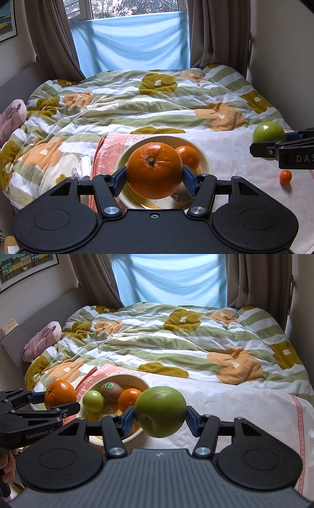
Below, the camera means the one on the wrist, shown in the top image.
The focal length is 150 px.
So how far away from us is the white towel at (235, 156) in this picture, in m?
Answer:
The white towel at (235, 156) is at a depth of 0.329 m.
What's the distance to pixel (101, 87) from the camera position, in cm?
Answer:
Along the camera's viewing axis, pixel (101, 87) is 104.0 cm out.
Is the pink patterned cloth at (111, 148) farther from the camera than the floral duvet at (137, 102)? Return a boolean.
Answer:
false
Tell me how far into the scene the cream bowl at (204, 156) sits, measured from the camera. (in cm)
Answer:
From the lens, the cream bowl at (204, 156) is about 29.9 cm away.
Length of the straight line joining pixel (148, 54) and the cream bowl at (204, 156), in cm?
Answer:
distance from pixel (148, 54) to the cream bowl at (204, 156) is roughly 134.3 cm
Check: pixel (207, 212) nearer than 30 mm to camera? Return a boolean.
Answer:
false
